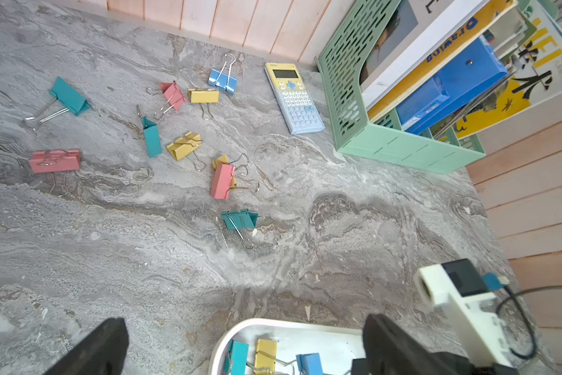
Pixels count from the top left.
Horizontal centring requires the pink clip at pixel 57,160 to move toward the right.
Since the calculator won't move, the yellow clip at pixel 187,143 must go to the right in the image to meet it.
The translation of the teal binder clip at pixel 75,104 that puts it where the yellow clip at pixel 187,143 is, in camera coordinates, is 15.7 cm right, 5.0 cm down and 2.2 cm forward.
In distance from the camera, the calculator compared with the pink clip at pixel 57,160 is farther.
